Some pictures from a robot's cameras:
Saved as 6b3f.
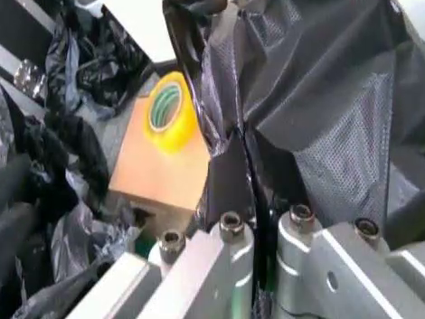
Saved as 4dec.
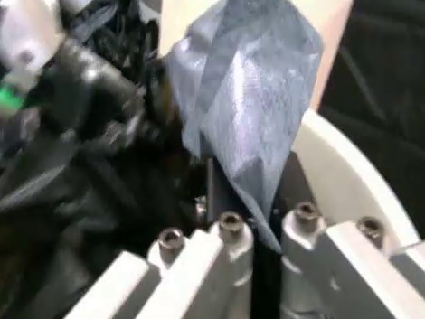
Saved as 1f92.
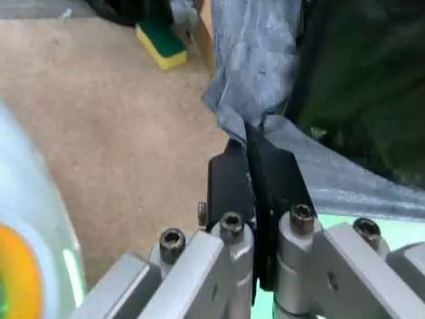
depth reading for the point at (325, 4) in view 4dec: 41 cm
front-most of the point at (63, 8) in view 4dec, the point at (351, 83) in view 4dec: The point at (63, 8) in view 4dec
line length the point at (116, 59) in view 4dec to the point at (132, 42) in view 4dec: 8 cm
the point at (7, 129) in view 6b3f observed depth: 63 cm
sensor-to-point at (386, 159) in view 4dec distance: 38 cm
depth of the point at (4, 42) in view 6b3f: 84 cm
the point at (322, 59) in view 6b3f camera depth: 14 cm
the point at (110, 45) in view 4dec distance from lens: 89 cm
